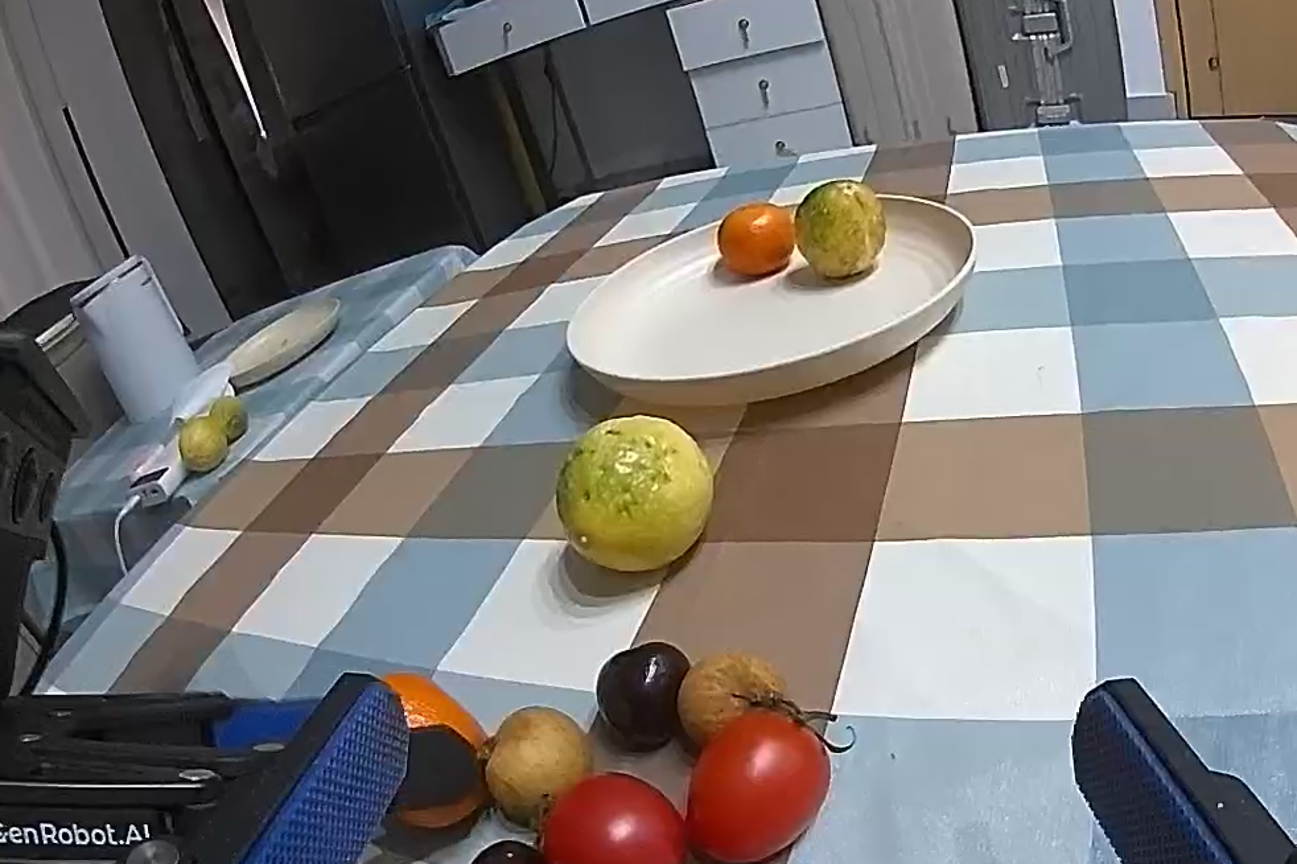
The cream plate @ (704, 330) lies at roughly 15.6 inches from the camera.
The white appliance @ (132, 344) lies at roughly 36.8 inches from the camera.
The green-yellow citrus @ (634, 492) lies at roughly 9.4 inches from the camera.
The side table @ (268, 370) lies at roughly 35.0 inches from the camera.
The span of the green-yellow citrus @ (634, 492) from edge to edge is 1.9 inches.
